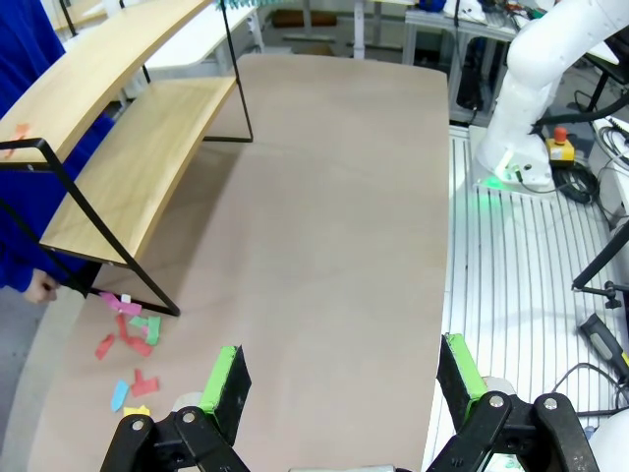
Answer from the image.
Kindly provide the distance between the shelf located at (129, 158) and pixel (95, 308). about 27 cm
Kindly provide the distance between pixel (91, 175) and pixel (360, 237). about 46 cm
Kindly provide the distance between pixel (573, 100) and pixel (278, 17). about 325 cm
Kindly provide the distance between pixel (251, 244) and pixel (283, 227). about 6 cm
